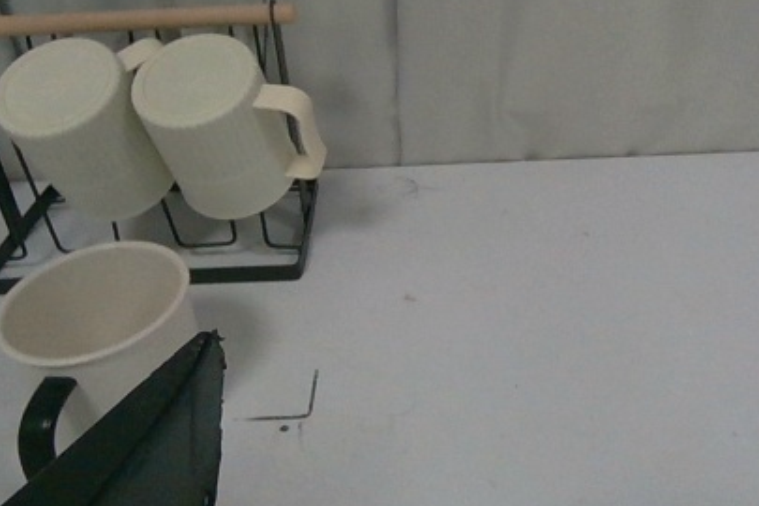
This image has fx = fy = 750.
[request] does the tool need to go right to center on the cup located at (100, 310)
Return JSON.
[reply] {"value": false}
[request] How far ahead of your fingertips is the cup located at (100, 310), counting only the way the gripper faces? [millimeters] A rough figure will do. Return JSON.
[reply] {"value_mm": 252}
